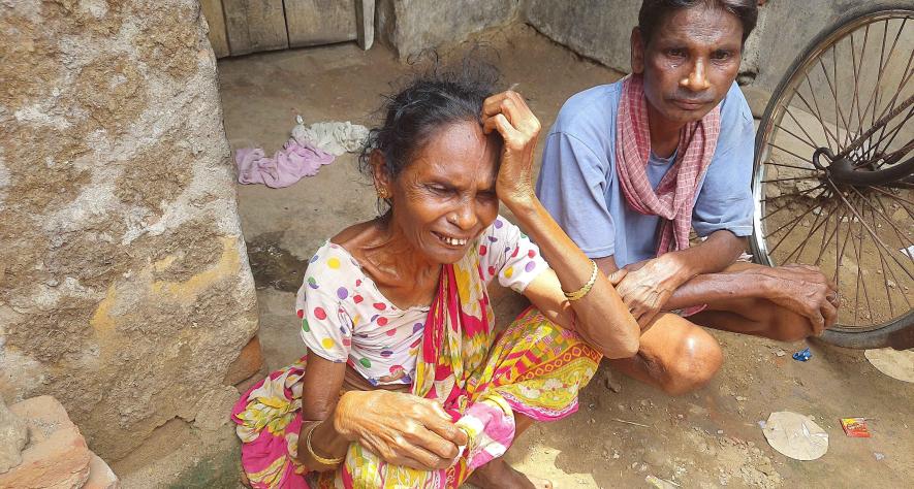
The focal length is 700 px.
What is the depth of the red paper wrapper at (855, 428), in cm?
262.5
